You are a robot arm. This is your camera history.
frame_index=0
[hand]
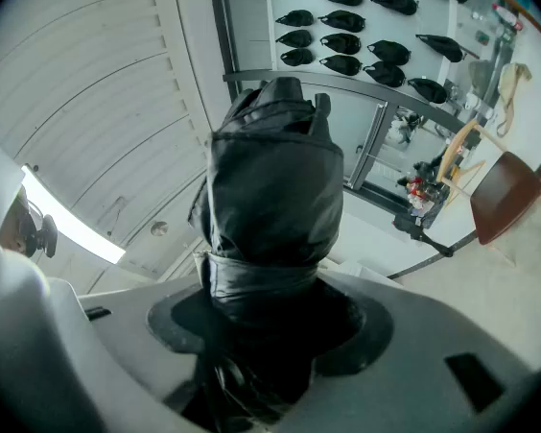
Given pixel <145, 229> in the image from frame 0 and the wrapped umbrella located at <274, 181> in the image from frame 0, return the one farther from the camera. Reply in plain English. The farther one is pixel <145, 229> in the image from frame 0.
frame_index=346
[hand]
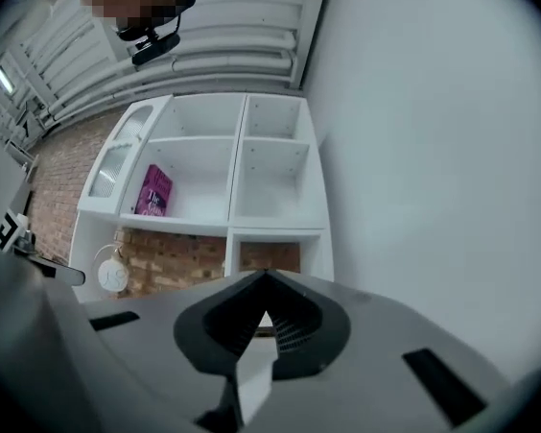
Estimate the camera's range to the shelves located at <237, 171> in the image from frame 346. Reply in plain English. Around 46.4 cm.
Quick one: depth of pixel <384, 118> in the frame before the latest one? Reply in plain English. Pixel <384, 118> in the frame before the latest one sits about 77.6 cm away.
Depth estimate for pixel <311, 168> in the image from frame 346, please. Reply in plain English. About 53.3 cm from the camera.
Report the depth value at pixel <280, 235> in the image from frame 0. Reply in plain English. It's roughly 7.2 cm from the lens.
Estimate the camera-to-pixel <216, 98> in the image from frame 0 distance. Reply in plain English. Roughly 127.5 cm.
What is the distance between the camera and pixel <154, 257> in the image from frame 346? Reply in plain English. Depth: 65.0 cm.
